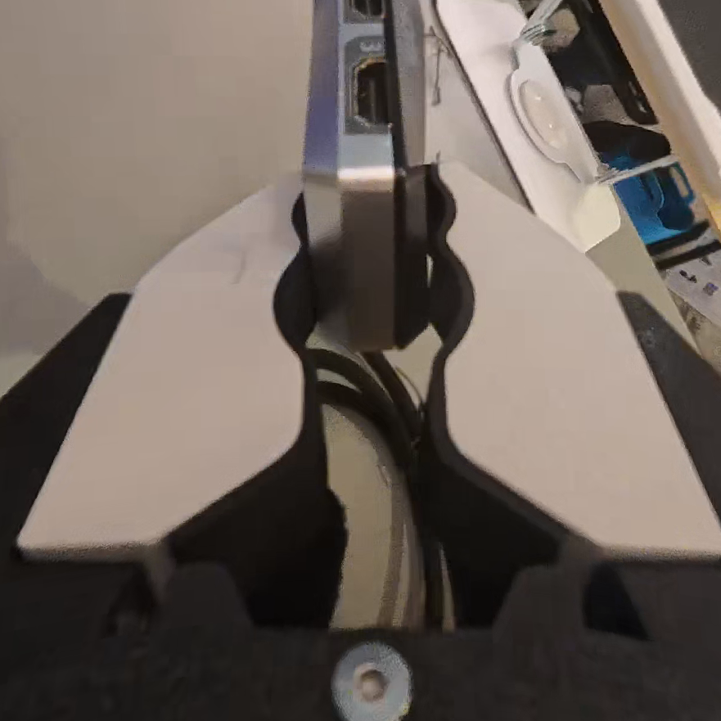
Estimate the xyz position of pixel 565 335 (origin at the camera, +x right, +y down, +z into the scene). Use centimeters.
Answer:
(2.7, -0.4, 8.7)

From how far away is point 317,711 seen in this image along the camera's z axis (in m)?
0.054

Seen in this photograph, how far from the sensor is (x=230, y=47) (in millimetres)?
288

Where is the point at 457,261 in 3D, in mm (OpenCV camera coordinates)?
(15, -16, 98)

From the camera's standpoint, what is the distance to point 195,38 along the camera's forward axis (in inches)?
10.77

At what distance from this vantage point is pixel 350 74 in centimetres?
9.6

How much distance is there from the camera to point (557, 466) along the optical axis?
0.239 ft

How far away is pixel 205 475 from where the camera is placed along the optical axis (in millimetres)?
73

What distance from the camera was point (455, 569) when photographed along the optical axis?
0.301m

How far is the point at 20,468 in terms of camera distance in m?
0.074

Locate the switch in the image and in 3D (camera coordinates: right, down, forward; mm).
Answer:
(349, 91), at (-2, -42, 95)
